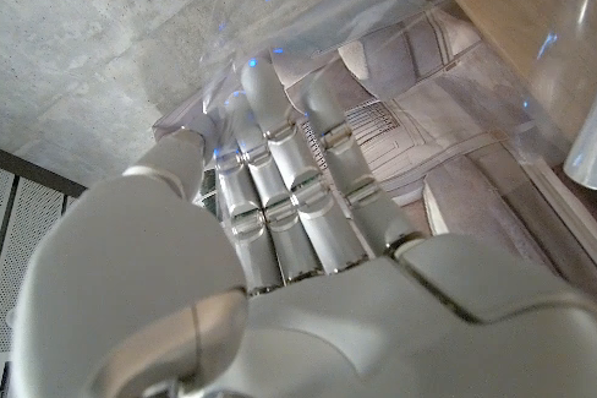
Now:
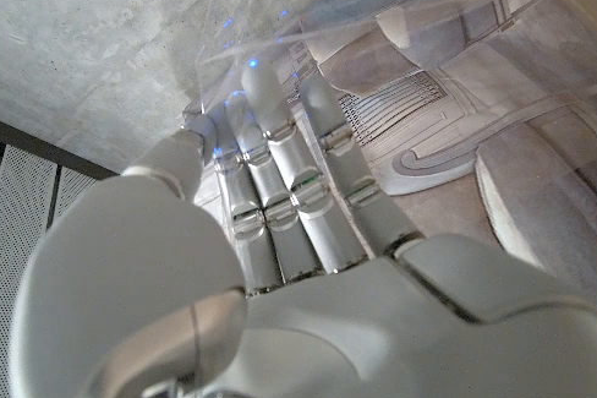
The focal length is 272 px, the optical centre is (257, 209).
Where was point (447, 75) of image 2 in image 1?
[399, 107]
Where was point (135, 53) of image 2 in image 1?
[103, 65]
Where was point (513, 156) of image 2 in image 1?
[455, 185]
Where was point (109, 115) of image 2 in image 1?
[74, 126]
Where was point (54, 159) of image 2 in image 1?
[11, 169]
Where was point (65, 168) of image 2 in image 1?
[23, 179]
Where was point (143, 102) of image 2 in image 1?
[112, 114]
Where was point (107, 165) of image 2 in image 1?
[70, 177]
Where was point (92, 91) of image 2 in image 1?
[56, 101]
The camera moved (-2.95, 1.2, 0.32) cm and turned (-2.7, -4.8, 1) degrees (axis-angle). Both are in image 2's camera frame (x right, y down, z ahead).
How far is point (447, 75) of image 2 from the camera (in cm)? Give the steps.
Same point in image 1: (399, 107)
Lens distortion: small, but non-square pixels can throw off triangulation
Estimated depth: about 55.1 cm
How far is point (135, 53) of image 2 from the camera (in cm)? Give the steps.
Same point in image 1: (103, 65)
Lens distortion: small, but non-square pixels can throw off triangulation
Estimated depth: about 91.9 cm
